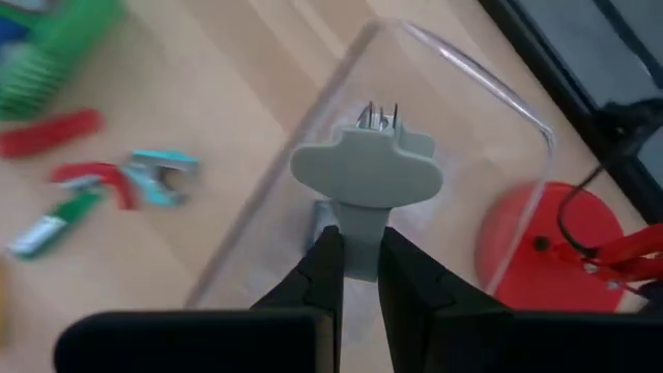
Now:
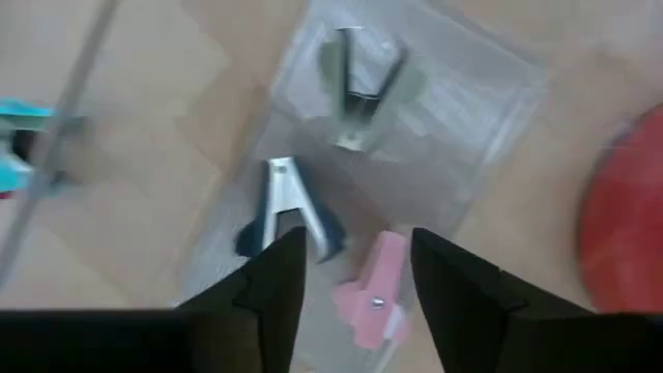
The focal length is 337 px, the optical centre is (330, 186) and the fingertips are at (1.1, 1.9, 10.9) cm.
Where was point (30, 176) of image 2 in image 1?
[173, 195]
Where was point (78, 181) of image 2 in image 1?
[194, 201]
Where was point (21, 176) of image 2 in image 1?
[164, 195]
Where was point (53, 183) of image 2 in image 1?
[178, 202]
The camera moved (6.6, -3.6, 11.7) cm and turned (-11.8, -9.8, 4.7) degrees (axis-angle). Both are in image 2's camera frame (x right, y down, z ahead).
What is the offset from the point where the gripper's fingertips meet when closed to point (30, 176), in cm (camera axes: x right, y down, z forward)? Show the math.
Same point in image 1: (173, 195)
Lens distortion: small
Corrected for the turn = (173, 195) rotated by (11.8, 9.8, -4.7) degrees = (236, 136)
Disparity in x = 236 - 30 = 206 px
Pixels from centre = 236 - 330 = -94 px
Depth = (focal length · move right - pixels from centre · move ahead) / disparity = (337 · 6.6 - (-94) · 11.7) / 206 = (2224.2 - (-1099.8)) / 206 = 3324 / 206 = 16.1 cm
Right of the camera ≈ -14.5 cm
Down from the camera ≈ -0.5 cm
Offset = (right, down, depth) - fingertips = (-14.5, -0.5, 16.1) - (1.1, 1.9, 10.9) = (-15.6, -2.4, 5.2) cm
Between the fingers? no
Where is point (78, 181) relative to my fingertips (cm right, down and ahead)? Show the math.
Same point in image 1: (194, 201)
Lens distortion: small
Corrected for the turn = (194, 201) rotated by (11.8, 9.8, -4.7) degrees = (255, 140)
Disparity in x = 255 - 78 = 177 px
Pixels from centre = 255 - 330 = -75 px
Depth = (focal length · move right - pixels from centre · move ahead) / disparity = (337 · 6.6 - (-75) · 11.7) / 177 = (2224.2 - (-877.5)) / 177 = 3101.7 / 177 = 17.5 cm
Right of the camera = (x - centre x) · depth / focal length = (78 - 330) · 17.5 / 337 = -13.1 cm
Down from the camera = (y - centre y) · depth / focal length = (181 - 186) · 17.5 / 337 = -0.3 cm
Offset = (right, down, depth) - fingertips = (-13.1, -0.3, 17.5) - (1.1, 1.9, 10.9) = (-14.2, -2.2, 6.6) cm
Between the fingers? no
